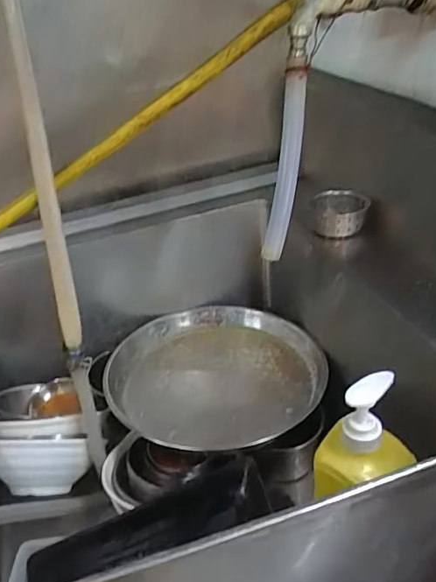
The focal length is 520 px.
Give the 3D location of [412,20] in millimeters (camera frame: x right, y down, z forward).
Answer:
(218, -303, 598)

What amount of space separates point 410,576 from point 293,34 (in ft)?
1.692

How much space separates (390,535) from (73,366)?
1.236ft

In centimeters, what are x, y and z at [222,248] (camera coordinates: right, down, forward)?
(0.7, -6.5, 81.7)

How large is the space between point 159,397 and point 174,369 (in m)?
0.058

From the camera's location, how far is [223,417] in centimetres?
73.7

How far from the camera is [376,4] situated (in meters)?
0.514

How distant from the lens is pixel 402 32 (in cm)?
62.9

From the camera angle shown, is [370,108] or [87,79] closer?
[370,108]

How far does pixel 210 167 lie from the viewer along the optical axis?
0.923 meters

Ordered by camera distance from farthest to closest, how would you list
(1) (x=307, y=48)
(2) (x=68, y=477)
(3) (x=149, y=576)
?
(2) (x=68, y=477)
(1) (x=307, y=48)
(3) (x=149, y=576)

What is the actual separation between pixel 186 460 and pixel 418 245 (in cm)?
41.7

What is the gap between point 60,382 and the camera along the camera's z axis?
0.807 m

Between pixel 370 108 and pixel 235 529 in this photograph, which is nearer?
pixel 235 529

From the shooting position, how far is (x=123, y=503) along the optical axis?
60.2 cm

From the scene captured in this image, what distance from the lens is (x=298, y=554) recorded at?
1.359 ft

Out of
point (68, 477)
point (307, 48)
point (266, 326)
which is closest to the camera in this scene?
point (307, 48)

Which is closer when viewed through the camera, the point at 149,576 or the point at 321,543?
the point at 149,576

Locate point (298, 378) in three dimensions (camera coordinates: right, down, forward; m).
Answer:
(0.118, 0.129, 0.774)

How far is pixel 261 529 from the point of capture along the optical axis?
1.224 feet

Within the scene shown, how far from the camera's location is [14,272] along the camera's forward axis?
0.730 m

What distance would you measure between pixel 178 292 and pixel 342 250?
0.300 meters

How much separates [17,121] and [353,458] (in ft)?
2.109
